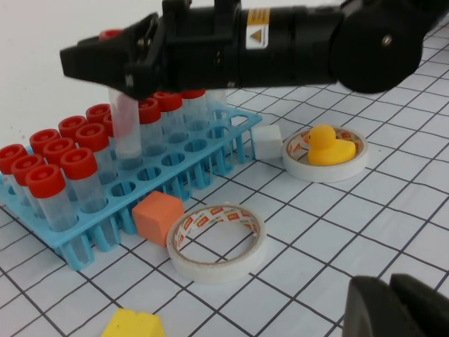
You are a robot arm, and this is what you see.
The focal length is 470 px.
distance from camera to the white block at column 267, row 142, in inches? About 21.4 in.
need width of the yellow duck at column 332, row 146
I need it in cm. Probably around 5.0 cm.
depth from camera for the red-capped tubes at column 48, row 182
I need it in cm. Estimated at 38.3 cm.
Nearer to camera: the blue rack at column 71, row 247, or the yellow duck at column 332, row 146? The blue rack is nearer the lens.
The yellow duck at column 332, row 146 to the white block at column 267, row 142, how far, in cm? 7.5 cm
